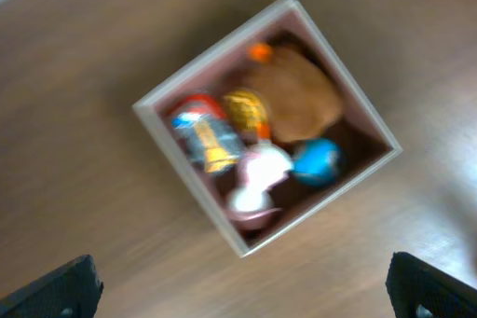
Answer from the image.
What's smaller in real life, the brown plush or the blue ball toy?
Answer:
blue ball toy
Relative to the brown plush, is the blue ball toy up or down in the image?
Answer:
down
